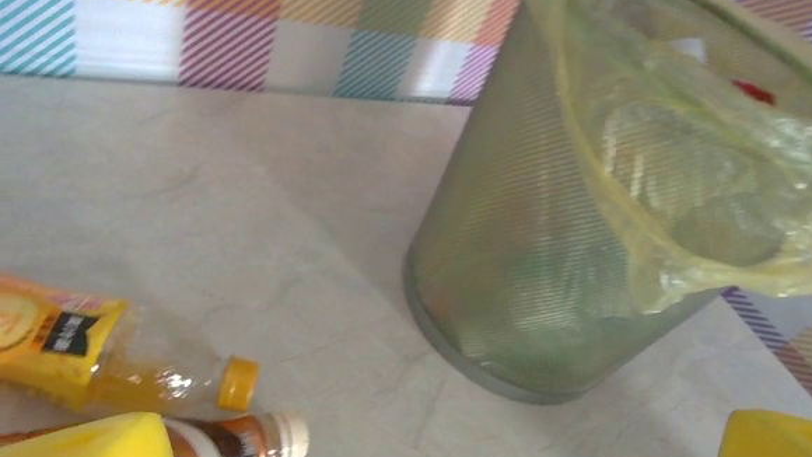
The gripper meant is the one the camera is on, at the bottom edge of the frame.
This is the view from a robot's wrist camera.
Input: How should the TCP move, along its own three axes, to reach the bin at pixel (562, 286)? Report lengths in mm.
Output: 80 right; 117 down; 240 forward
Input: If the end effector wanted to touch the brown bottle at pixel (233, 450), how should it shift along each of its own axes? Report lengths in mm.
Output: 111 left; 160 down; 144 forward
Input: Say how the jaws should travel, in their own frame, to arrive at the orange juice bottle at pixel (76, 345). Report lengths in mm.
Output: 185 left; 100 down; 156 forward
